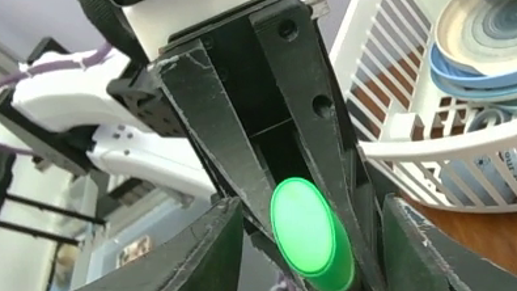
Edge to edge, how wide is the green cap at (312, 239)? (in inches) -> 0.6 inches
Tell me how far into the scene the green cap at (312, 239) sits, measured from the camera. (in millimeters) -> 126 millimeters
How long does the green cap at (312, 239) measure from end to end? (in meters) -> 0.033 meters
